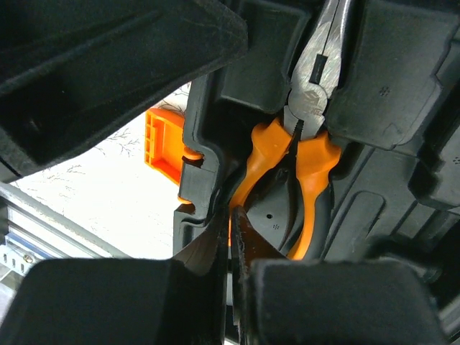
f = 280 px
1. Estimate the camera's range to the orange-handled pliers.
I'd say 10.3 cm.
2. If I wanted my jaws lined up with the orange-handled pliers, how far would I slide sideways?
3.2 cm right, more or less.
